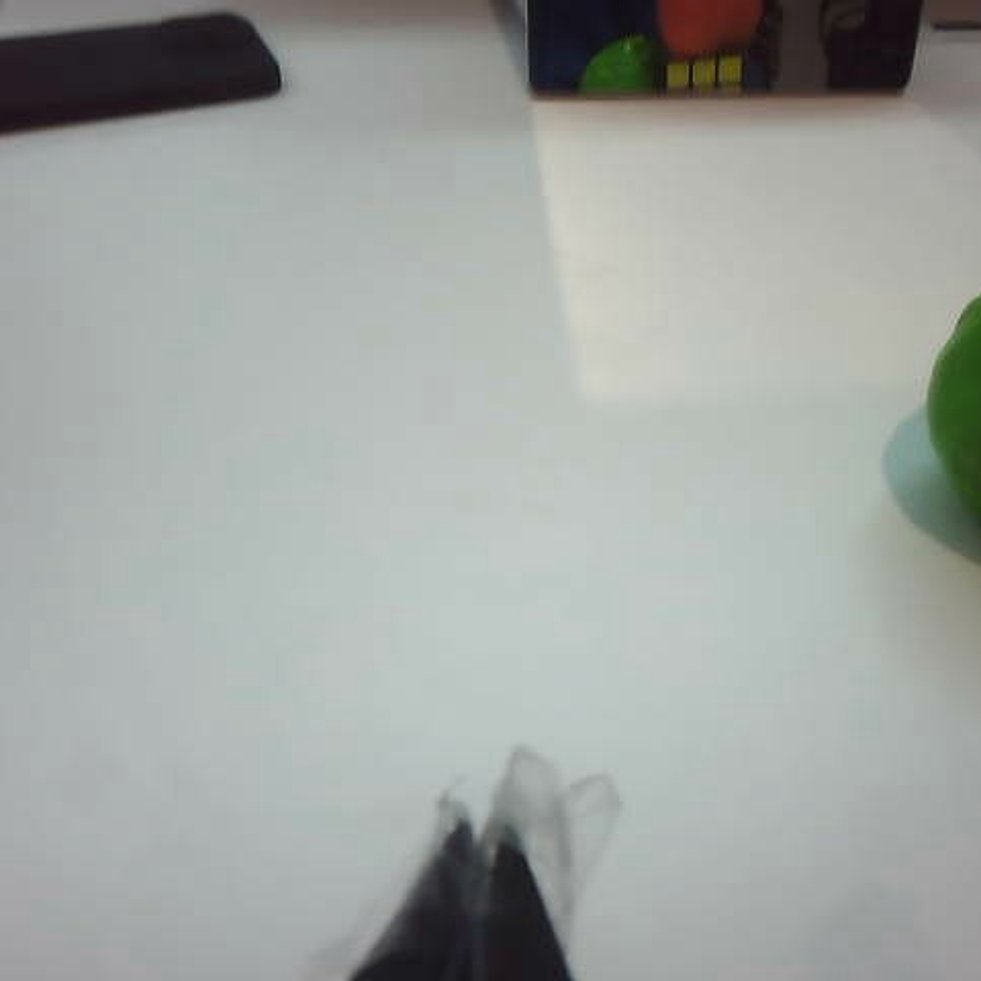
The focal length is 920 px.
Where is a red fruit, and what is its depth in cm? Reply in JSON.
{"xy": [728, 31], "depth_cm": 44.8}
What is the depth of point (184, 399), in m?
0.28
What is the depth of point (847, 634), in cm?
23.6
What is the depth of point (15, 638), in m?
0.22
